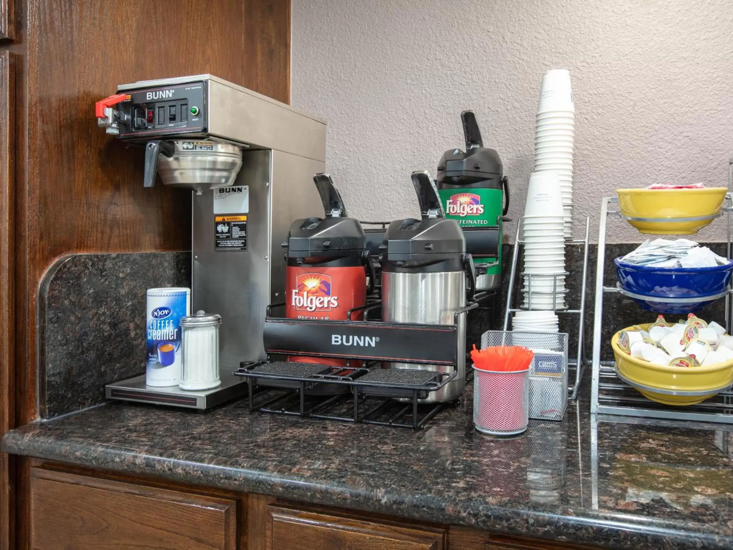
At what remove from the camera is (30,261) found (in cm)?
114

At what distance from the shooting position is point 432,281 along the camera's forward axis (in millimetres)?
1183

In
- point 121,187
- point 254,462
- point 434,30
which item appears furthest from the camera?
point 434,30

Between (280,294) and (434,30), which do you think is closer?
(280,294)

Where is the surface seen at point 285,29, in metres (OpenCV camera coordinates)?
(-0.25, -0.77, 1.89)

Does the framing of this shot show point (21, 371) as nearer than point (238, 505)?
No

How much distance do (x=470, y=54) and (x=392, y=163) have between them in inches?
14.8

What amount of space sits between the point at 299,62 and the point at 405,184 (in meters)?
0.54

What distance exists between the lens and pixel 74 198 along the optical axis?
1.23 metres

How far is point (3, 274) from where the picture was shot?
1.14 metres

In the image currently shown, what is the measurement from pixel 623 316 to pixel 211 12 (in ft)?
4.33

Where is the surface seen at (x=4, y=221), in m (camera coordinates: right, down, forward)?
(-0.67, -0.10, 1.13)

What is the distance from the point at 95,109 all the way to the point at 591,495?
115 centimetres

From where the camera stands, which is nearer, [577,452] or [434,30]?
[577,452]

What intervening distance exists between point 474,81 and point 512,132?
0.19m

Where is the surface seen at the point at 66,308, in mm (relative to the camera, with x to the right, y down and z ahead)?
(-589, 65, 1198)

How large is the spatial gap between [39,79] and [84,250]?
1.10 ft

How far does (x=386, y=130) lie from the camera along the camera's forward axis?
179 cm

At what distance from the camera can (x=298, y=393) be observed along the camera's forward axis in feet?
4.39

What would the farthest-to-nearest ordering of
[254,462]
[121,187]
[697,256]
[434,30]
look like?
[434,30] > [121,187] > [697,256] > [254,462]

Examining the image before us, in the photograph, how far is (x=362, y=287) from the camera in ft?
4.35

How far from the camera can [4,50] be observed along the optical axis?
1134 millimetres

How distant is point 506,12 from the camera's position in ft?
5.38
